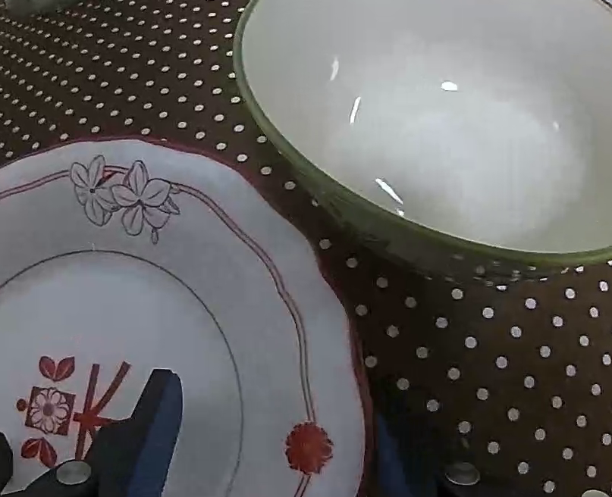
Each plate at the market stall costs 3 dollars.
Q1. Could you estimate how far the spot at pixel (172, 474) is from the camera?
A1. ~11.5 cm

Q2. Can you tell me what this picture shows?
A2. A white plate with red decorations and a green-rimmed bowl sit on a brown cloth with white polka dots, with dark gripper fingers at the bottom edge.

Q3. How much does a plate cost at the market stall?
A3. Each plate costs 3 dollars.

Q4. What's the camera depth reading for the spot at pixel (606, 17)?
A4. ~11.4 cm

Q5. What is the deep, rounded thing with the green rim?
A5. A bowl

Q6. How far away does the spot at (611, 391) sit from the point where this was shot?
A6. ~12.4 cm

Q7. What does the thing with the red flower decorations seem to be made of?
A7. It looks like it's made of glazed ceramic.

